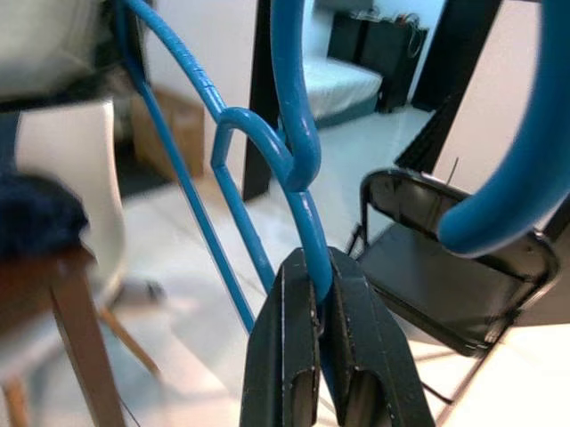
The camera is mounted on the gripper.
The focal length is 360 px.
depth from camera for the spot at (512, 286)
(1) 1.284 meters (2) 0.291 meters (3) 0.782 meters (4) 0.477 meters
3
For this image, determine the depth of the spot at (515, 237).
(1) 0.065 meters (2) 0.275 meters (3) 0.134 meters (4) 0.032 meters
1
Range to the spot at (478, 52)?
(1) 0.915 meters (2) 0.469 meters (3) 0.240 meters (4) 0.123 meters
1
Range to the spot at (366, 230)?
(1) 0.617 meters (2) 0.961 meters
2
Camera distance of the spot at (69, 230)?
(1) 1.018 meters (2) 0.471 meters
2
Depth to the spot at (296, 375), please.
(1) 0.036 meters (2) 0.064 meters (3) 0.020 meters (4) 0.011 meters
2
